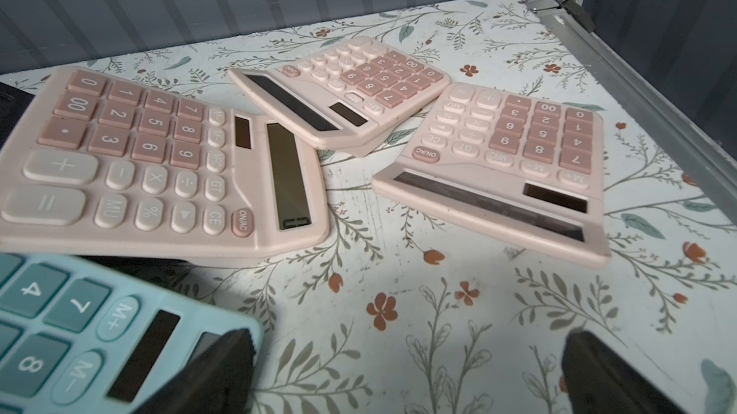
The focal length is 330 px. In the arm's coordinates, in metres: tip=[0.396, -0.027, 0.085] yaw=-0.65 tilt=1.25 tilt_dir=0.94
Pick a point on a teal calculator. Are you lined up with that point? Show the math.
Teal calculator: pixel (57, 340)
Going straight down, the gripper lands at: (422, 410)
Offset right in the picture ~ -0.147 m
Offset up in the picture ~ 0.014 m
Picture right, in the arm's axes = (cos(yaw), sin(yaw)) = (cos(-0.65), sin(-0.65)) = (0.796, -0.605)
Picture up, in the arm's axes = (-sin(yaw), cos(yaw)) = (0.605, 0.796)
Move = offset right * picture right + offset up * picture up = -0.147 * (0.796, -0.605) + 0.014 * (0.605, 0.796) = (-0.109, 0.100) m
Goal = tip + move = (0.396, -0.027) + (-0.109, 0.100) = (0.287, 0.073) m
Length of the move = sqrt((-0.109)**2 + 0.100**2) = 0.148 m
Lined up (within 0.02 m)? 0.148 >= 0.02, so no
